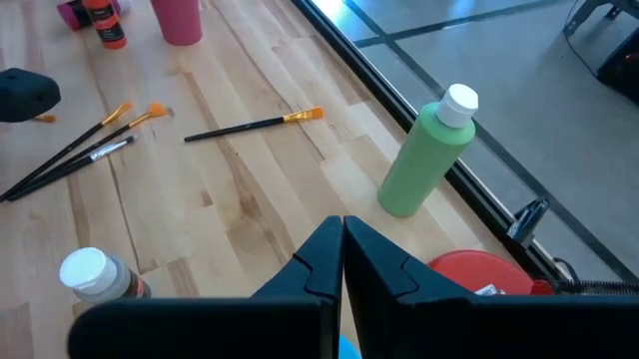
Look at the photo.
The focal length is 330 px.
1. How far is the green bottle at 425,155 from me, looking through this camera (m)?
About 0.287 m
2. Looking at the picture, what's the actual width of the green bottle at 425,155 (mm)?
About 47 mm
